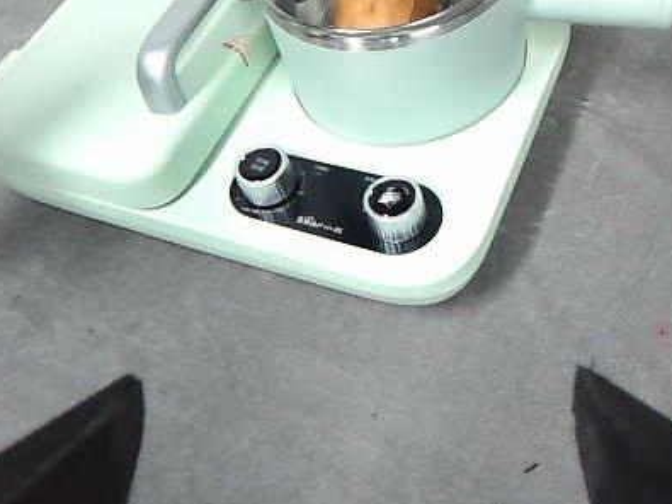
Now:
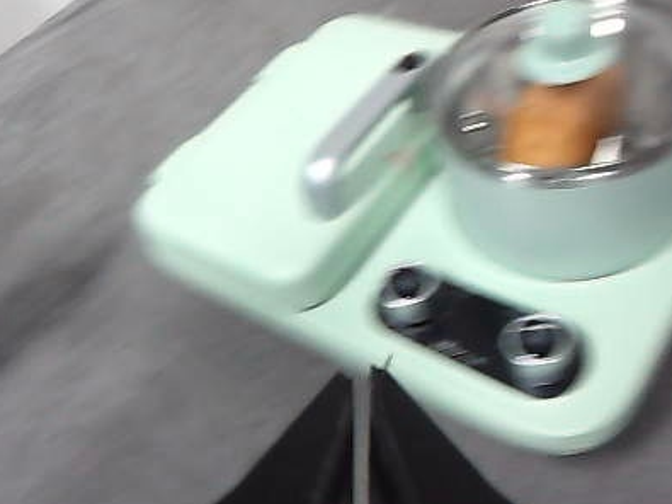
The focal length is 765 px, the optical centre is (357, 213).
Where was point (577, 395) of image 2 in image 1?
[433, 248]
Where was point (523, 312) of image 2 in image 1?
[374, 178]
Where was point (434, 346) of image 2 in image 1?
[293, 224]
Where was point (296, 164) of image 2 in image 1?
[131, 61]
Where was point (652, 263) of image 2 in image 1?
[489, 116]
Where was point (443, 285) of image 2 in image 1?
[295, 163]
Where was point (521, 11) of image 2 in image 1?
out of view
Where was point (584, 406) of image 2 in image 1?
[441, 257]
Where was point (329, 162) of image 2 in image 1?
[163, 53]
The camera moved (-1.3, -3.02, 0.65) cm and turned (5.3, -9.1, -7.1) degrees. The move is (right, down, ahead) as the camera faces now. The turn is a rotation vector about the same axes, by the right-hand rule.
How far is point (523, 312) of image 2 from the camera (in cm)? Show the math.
Match in image 1: (374, 178)
Lens distortion: small
With the camera's turn undone = (374, 178) rotated by (-5.3, 9.1, 7.1) degrees = (497, 259)
Parallax in y = 259 - 312 = -53 px
Pixels from centre = 259 - 213 = 46 px
Depth = (focal length × move down - pixels from centre × move ahead) / parallax = (765 × (-3.02) - 46 × 0.65) / (-53) = (-2310.3 - 29.9) / (-53) = -2340.2 / (-53) = 44.2 cm
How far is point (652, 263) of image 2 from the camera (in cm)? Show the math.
Match in image 1: (489, 116)
Lens distortion: small
With the camera's turn undone = (489, 116) rotated by (-5.3, 9.1, 7.1) degrees = (624, 210)
Parallax in y = 210 - 263 = -53 px
Pixels from centre = 210 - 213 = -3 px
Depth = (focal length × move down - pixels from centre × move ahead) / parallax = (765 × (-3.02) - (-3) × 0.65) / (-53) = (-2310.3 - (-1.95)) / (-53) = -2308.35 / (-53) = 43.6 cm
